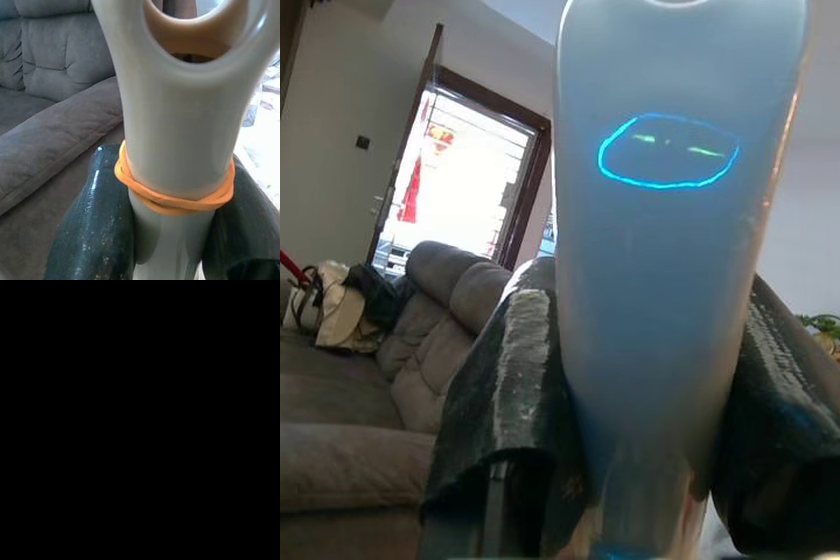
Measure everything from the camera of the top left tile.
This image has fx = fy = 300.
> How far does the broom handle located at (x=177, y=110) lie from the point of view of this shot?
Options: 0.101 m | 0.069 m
0.069 m
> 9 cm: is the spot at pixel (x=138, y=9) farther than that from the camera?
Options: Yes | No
No
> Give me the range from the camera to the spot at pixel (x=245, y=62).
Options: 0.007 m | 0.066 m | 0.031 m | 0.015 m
0.066 m
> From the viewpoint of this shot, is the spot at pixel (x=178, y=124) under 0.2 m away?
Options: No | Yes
Yes
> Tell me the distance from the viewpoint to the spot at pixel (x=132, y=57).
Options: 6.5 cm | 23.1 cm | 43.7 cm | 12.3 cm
6.5 cm
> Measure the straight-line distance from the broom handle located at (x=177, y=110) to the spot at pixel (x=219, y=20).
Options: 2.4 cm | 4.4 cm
2.4 cm
